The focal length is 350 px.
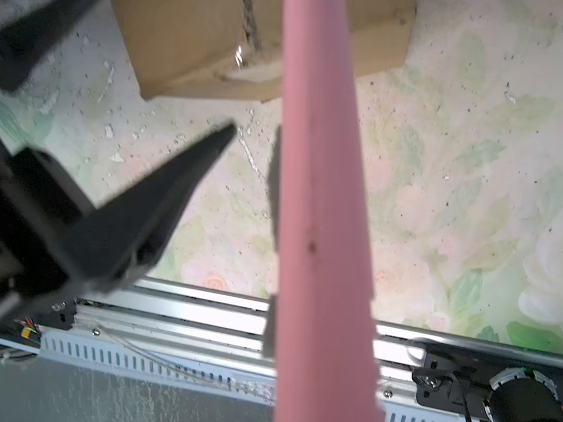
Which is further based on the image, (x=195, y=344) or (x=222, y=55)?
(x=195, y=344)

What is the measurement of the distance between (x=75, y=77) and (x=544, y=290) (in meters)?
0.494

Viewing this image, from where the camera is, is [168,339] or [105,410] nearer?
[168,339]

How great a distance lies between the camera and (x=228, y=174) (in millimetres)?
359

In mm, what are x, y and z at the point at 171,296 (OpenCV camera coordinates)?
(-122, 92, 416)

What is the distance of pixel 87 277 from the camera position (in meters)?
0.123

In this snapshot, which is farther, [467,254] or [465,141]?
[467,254]

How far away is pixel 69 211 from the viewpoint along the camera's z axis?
0.166m

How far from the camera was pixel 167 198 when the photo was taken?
139 millimetres

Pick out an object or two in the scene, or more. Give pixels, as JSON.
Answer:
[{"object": "pink knife", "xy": [319, 224]}]

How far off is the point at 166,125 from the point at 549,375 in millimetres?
439

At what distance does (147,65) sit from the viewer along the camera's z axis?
6.71 inches

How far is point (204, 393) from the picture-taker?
0.438 metres

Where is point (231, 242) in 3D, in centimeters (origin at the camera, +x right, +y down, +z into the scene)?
(-4.9, 3.3, 37.8)

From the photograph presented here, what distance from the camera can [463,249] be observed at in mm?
312

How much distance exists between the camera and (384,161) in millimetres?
313

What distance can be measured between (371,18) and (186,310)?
358 millimetres

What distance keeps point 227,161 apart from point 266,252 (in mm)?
95
